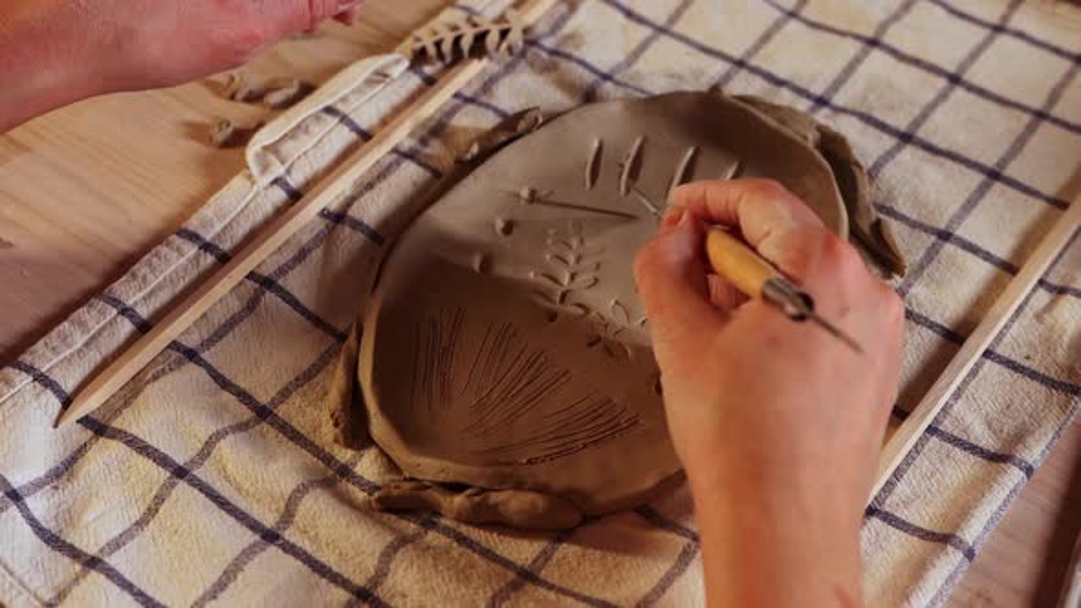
Q: Give an estimate of the distance between the small clay piece located at column 552, row 314 and the point at column 213, row 231. Give it in centimetres.
A: I'd say 18.5 cm.
Q: What's the distance from my viewpoint to the pottery carving tool located at column 764, row 282 (centimetres)?
A: Roughly 63.3 cm.
Q: Judge whether the point at column 167, row 37 lies more than 61 cm away from the camera.
A: yes
